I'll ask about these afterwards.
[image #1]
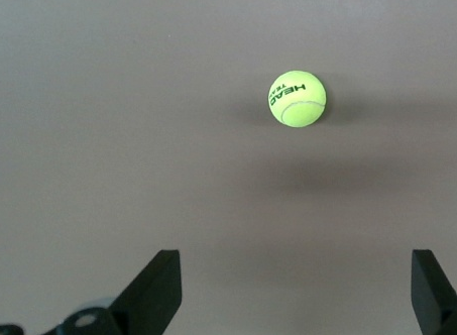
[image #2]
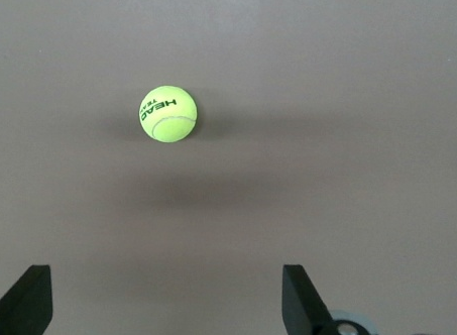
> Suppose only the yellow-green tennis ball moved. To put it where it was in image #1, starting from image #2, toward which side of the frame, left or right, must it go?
Right
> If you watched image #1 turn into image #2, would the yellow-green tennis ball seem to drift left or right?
Left
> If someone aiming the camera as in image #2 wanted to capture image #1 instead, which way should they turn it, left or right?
Left
